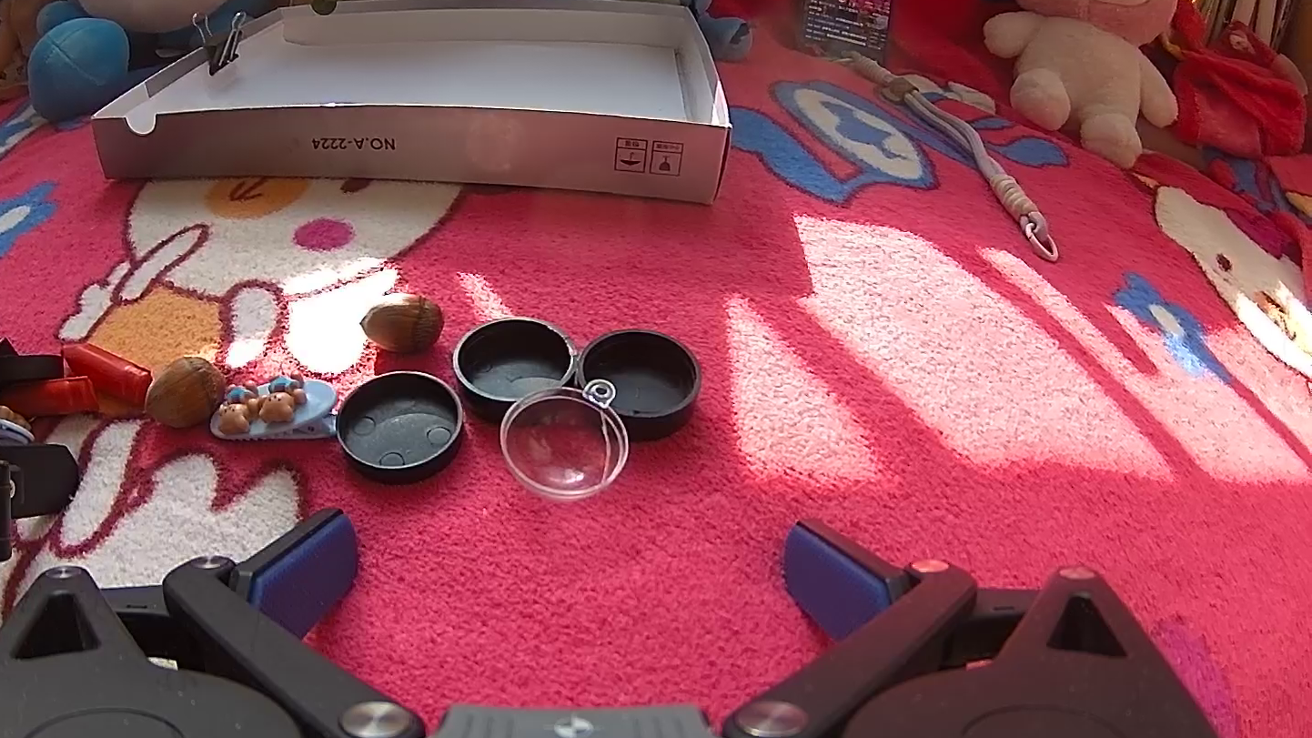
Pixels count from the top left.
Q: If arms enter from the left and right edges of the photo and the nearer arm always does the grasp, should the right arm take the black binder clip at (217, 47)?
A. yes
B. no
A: B.
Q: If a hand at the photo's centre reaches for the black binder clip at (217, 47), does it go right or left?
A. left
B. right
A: A.
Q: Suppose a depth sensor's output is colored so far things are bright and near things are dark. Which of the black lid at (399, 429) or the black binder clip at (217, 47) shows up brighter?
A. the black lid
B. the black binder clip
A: B.
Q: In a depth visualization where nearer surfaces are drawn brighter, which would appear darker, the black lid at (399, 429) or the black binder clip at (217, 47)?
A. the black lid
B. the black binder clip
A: B.
